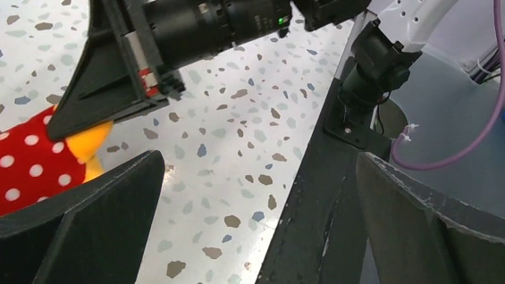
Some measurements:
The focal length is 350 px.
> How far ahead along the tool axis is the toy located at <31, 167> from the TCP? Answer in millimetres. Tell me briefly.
50 millimeters from the fingertips.
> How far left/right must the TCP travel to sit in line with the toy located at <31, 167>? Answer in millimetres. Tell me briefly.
Just about 168 millimeters left.
